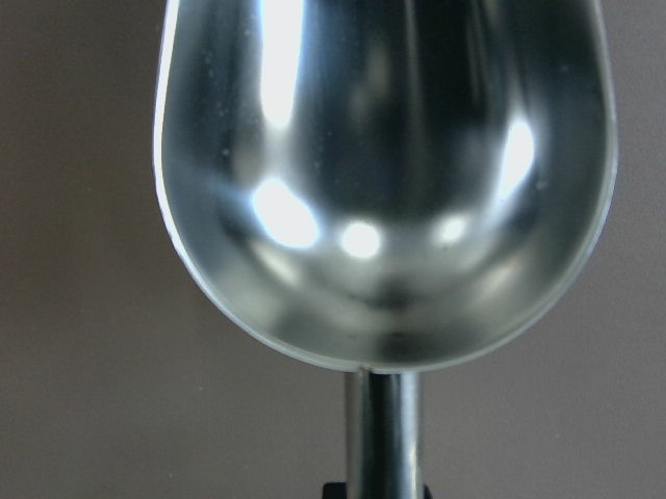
Question: distance camera the point at column 373, row 434
(a) 9.9 centimetres
(b) 5.3 centimetres
Answer: (a)

Question: What's the distance from my viewpoint to the point at column 20, row 67?
(a) 12.5 centimetres
(b) 17.5 centimetres
(c) 6.4 centimetres
(d) 8.9 centimetres
Answer: (b)

Question: Does the point at column 367, row 209 sit beyond the 30 centimetres mark from the camera?
(a) Yes
(b) No
Answer: (b)

Question: Tell me the distance from the camera to the point at column 334, row 117.
(a) 3.3 centimetres
(b) 12.8 centimetres
(c) 6.5 centimetres
(d) 25.4 centimetres
Answer: (b)

Question: Tell me how far into the scene the point at column 578, row 159 sits, measured from the camera.
(a) 13.4 centimetres
(b) 9.0 centimetres
Answer: (a)

Question: How much distance separates the camera from the point at column 392, row 31?
(a) 30.0 centimetres
(b) 12.6 centimetres
(c) 19.4 centimetres
Answer: (b)

